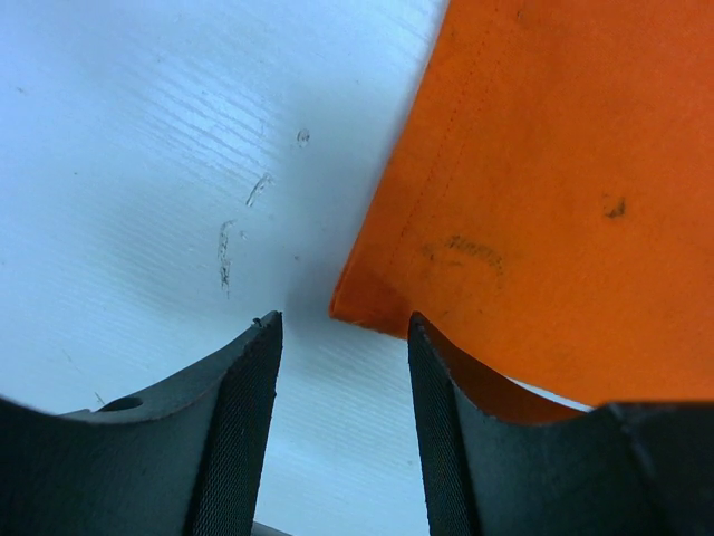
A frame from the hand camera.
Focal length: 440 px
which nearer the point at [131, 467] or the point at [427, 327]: The point at [131, 467].
